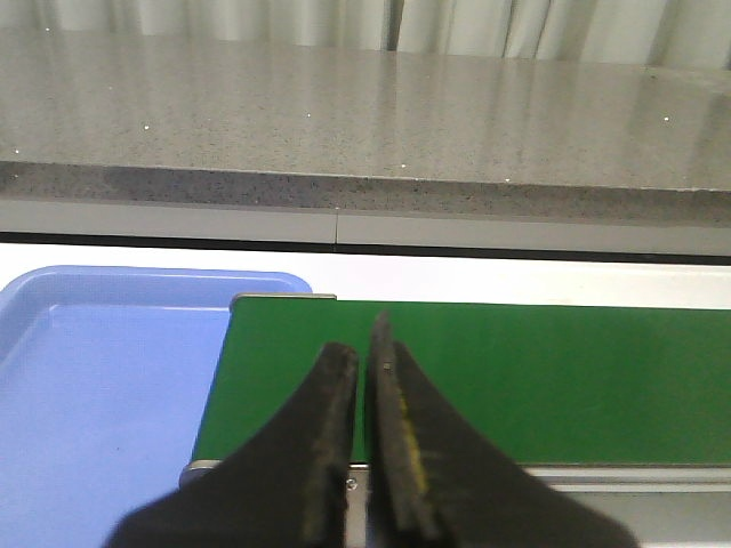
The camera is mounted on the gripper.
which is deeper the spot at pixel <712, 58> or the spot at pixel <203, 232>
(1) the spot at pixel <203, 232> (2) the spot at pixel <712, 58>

2

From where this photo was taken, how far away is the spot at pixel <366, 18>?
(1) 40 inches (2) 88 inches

1

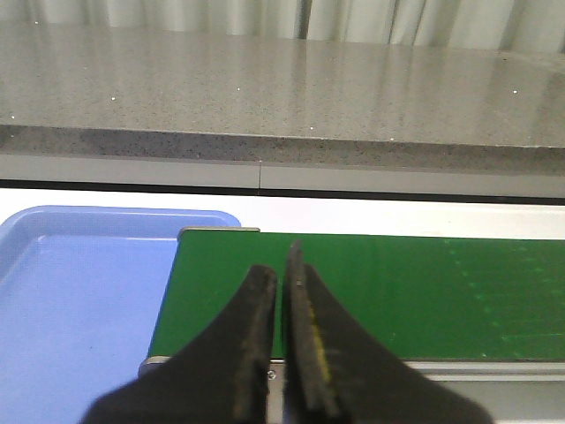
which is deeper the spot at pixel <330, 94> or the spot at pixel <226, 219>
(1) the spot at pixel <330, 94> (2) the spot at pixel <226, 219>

1

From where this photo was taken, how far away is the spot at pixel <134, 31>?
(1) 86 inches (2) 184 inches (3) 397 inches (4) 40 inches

4

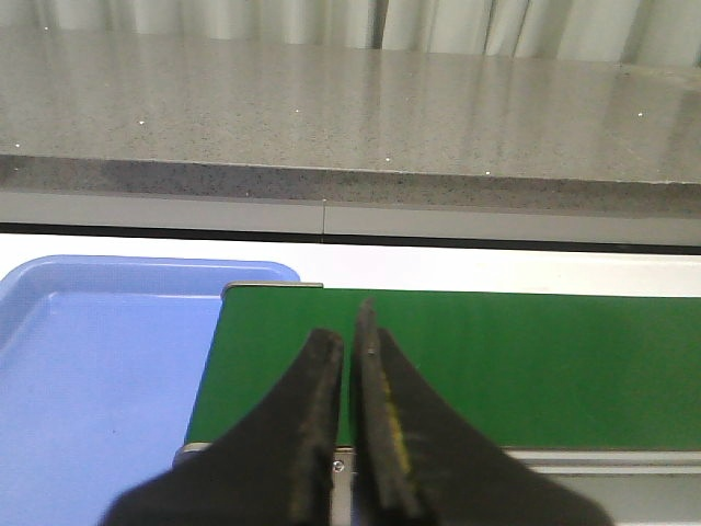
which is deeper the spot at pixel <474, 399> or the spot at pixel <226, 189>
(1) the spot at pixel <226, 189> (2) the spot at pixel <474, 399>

1

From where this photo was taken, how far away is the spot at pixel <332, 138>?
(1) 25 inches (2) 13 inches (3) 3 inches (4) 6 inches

1

